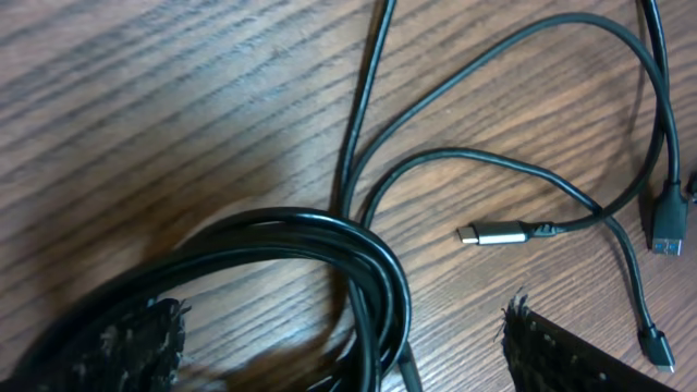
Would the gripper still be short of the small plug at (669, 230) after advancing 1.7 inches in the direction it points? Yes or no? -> yes
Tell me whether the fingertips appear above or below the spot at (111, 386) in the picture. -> above
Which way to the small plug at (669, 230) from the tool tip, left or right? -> right
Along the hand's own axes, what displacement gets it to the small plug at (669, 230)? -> 7.0 inches to the right, then 1.2 inches down, then 3.8 inches forward
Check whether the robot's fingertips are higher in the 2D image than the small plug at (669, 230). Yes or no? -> no
